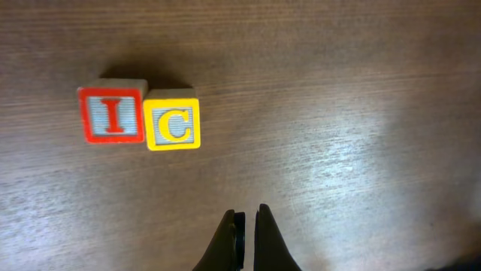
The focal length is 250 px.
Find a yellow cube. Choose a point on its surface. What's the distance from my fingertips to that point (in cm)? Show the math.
Where the fingertips would meet: pixel (238, 222), depth ≈ 9.5 cm
Yellow cube: pixel (170, 105), depth ≈ 13.3 cm
Forward = object depth - fingertip depth = 13.3 - 9.5 = 3.8 cm
Right of the fingertips ≈ -3.7 cm
Down from the fingertips ≈ -5.1 cm
Total distance = √(forward² + right² + down²) = √(3.8² + (-3.7)² + (-5.1)²) = 7.4 cm
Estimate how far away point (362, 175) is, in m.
0.220
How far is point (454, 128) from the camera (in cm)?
22.3
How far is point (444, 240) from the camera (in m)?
0.283
